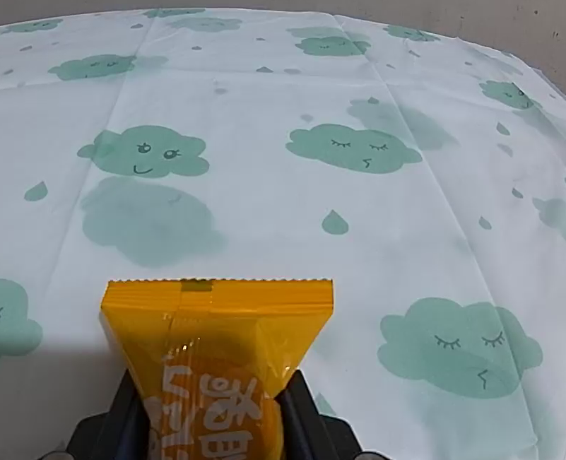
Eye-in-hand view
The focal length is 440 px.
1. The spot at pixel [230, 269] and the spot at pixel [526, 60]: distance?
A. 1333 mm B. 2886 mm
A
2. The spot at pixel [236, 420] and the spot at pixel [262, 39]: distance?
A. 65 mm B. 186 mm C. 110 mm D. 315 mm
D
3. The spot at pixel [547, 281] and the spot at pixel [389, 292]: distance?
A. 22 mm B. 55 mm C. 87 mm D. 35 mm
C
